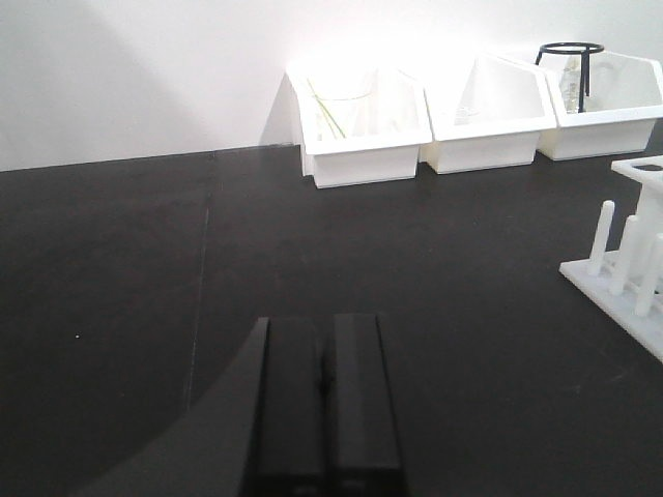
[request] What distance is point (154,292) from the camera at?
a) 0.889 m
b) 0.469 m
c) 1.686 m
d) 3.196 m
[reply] b)
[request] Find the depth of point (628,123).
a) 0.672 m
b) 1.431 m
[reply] a)
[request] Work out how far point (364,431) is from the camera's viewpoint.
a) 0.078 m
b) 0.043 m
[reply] a)
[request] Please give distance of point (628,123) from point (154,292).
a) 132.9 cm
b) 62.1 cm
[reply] b)
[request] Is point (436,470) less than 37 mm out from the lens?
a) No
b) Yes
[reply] a)
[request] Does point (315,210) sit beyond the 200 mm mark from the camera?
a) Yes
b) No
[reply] a)
